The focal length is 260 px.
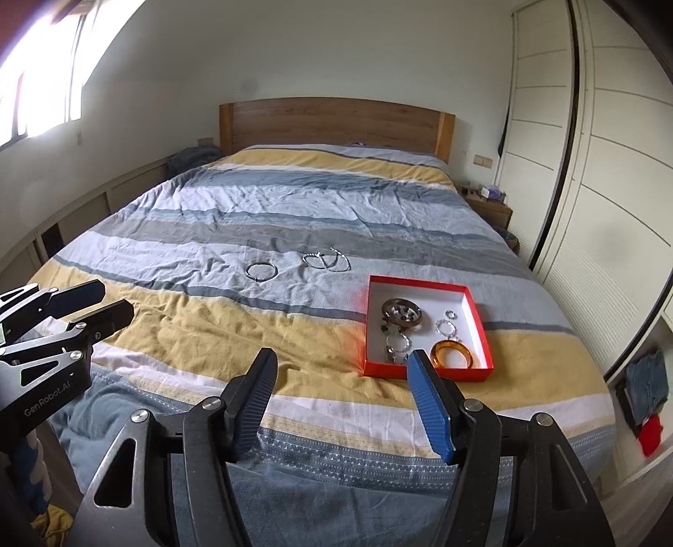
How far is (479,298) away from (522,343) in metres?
0.147

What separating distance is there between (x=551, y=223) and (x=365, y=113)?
1488 millimetres

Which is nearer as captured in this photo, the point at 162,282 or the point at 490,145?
the point at 162,282

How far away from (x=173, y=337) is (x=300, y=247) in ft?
1.230

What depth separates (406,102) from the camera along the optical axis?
156.0cm

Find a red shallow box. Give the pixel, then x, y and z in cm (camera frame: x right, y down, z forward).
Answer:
(469, 305), at (24.8, 3.7, 46.4)

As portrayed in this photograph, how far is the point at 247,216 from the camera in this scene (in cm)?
80.0

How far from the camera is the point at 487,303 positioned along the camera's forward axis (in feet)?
1.659

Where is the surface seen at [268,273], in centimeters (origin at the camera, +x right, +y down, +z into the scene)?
(-16.2, -2.9, 55.4)

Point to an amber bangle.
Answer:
[453,356]

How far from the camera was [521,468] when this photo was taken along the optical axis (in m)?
0.053

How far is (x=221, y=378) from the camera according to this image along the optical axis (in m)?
0.330

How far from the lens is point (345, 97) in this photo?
61.06 inches

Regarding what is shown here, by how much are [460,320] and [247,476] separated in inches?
17.47

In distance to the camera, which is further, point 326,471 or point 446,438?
point 326,471

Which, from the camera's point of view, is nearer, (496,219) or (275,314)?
(275,314)

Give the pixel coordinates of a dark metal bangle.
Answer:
[261, 269]

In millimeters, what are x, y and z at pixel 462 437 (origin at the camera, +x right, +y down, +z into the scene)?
(38, 48, 67)

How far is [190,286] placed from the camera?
0.486 m

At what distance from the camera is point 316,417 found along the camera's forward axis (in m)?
0.297
